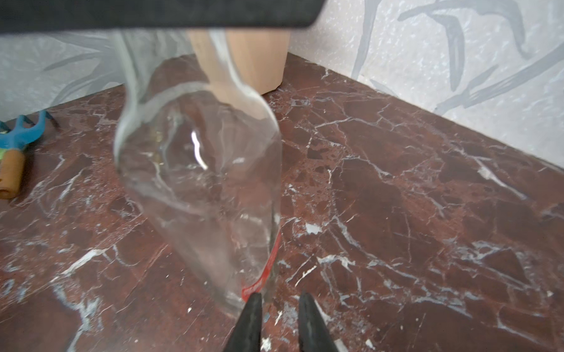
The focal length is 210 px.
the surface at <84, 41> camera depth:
47.2 cm.
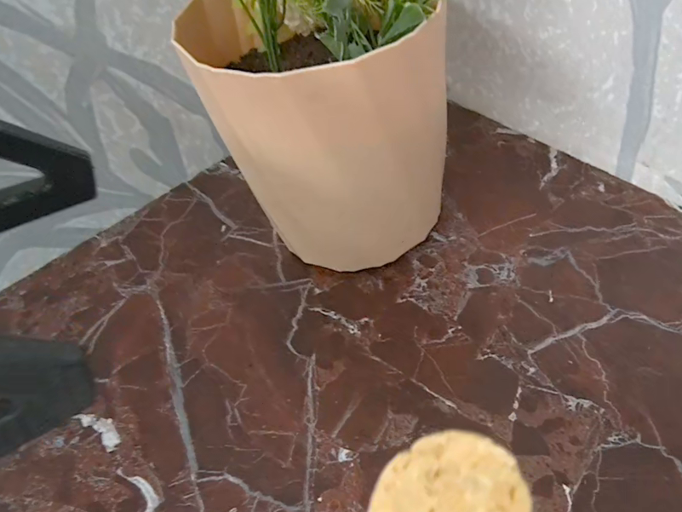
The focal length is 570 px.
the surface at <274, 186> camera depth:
46.2 cm.
